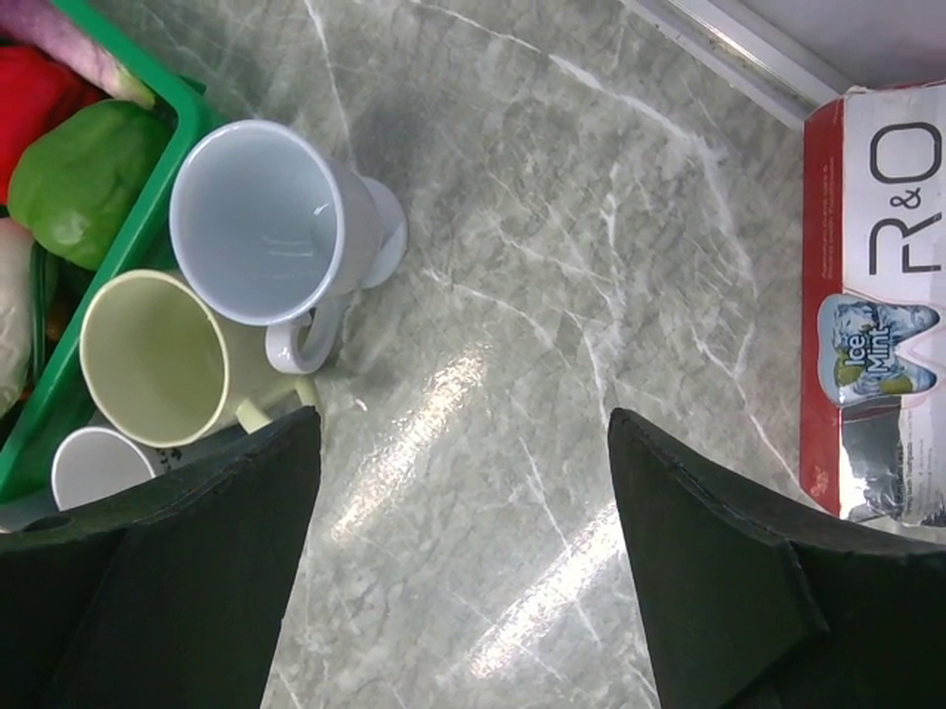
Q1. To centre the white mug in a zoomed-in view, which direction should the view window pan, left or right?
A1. left

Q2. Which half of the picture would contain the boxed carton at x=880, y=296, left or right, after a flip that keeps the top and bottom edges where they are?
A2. left

